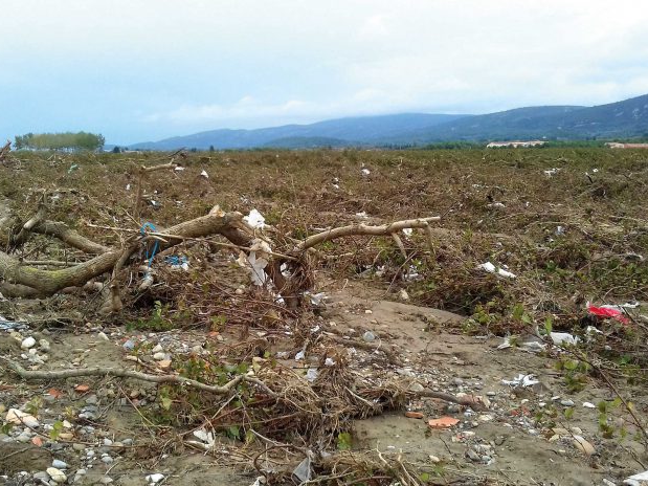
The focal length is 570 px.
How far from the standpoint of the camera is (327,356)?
2889 millimetres

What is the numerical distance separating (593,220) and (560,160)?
24.8ft

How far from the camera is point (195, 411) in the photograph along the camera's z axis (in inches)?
94.1

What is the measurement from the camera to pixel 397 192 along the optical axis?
30.5 feet

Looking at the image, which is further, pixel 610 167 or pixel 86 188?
pixel 610 167

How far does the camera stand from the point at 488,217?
24.7ft

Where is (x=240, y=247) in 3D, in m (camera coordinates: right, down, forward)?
(-0.55, 0.03, 3.75)

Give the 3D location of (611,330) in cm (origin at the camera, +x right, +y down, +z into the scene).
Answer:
(168, 51, 341)

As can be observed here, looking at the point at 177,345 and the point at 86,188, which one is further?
the point at 86,188

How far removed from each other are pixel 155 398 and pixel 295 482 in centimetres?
88

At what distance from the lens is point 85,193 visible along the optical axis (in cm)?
830

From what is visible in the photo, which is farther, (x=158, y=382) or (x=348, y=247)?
(x=348, y=247)

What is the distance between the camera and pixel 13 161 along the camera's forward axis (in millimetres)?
14390

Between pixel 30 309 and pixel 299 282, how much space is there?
173cm

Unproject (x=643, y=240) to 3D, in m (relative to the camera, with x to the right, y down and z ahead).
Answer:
(2.91, -0.02, 5.34)

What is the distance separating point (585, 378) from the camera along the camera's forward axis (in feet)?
9.08

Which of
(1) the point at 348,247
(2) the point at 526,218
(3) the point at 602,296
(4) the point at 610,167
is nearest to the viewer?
(3) the point at 602,296

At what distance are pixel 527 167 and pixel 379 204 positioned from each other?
222 inches

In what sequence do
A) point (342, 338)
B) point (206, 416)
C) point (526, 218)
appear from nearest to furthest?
point (206, 416) → point (342, 338) → point (526, 218)

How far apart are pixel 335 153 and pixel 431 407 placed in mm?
15229

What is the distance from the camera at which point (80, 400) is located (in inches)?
101

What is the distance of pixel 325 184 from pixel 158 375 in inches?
302

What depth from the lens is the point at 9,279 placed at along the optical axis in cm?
370
